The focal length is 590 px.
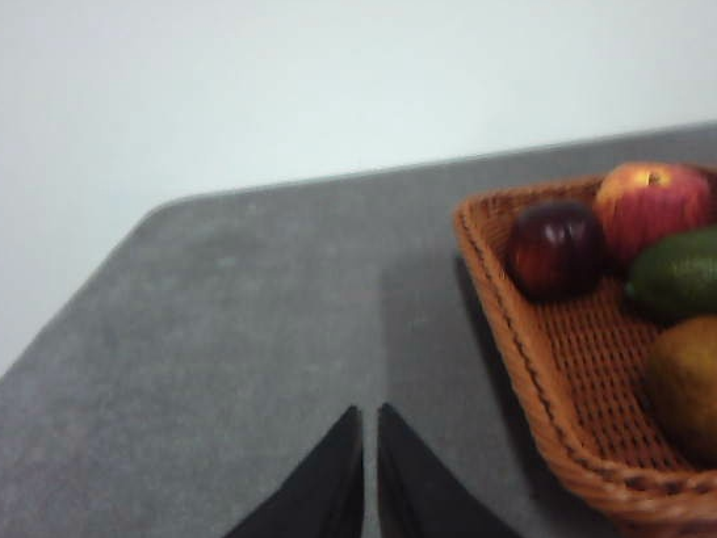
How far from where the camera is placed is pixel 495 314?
0.301m

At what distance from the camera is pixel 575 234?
36.3 centimetres

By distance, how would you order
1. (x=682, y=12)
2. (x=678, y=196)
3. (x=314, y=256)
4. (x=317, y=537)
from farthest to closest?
(x=682, y=12), (x=314, y=256), (x=678, y=196), (x=317, y=537)

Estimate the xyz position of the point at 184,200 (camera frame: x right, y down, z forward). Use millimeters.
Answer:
(-216, -86, 749)

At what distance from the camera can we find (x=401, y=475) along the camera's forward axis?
91 mm

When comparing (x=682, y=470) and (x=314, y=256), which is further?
(x=314, y=256)

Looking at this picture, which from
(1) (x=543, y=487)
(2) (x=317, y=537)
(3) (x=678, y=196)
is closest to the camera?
(2) (x=317, y=537)

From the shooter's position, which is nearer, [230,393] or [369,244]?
[230,393]

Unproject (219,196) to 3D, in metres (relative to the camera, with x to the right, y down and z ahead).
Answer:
(-0.171, -0.090, 0.745)

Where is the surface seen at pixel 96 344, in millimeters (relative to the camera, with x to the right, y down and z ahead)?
(-197, 57, 453)

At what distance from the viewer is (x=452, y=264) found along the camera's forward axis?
1.586 ft

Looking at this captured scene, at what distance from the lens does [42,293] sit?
80.1 cm

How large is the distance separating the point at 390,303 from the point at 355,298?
0.030 meters

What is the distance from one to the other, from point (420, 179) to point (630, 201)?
340 mm

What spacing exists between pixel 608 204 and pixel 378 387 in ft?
0.619

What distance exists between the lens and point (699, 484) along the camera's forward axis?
188mm

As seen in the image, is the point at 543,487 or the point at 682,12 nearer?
the point at 543,487

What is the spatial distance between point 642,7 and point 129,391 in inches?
25.50

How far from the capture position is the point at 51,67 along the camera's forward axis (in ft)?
2.212

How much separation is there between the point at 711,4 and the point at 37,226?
32.75 inches

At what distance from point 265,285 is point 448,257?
0.505ft

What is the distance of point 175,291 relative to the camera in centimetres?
51.5

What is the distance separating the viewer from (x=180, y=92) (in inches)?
27.11
